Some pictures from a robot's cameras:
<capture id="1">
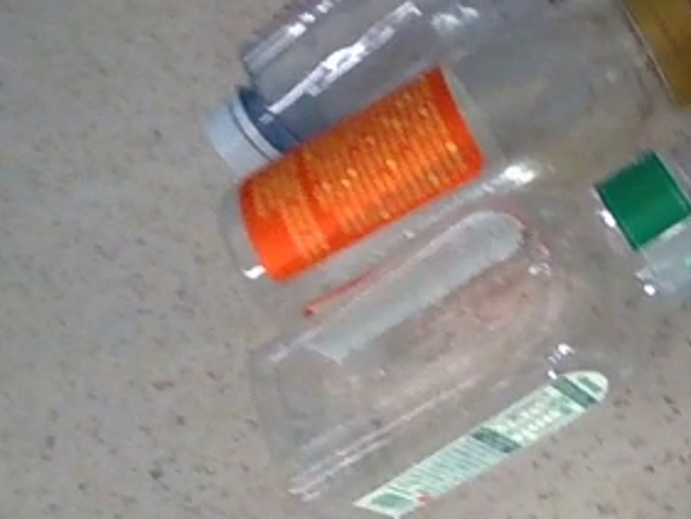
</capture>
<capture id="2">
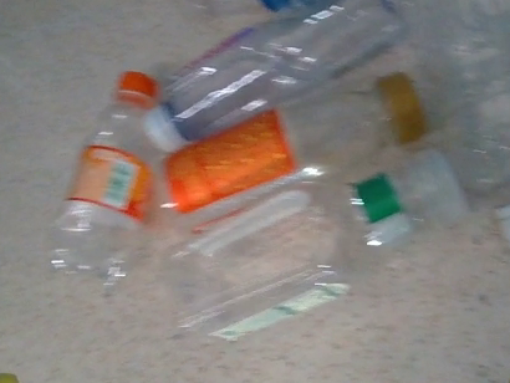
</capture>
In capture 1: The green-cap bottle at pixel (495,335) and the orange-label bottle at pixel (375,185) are six centimetres apart.
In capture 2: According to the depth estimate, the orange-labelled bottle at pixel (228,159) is twenty-eight centimetres from the camera.
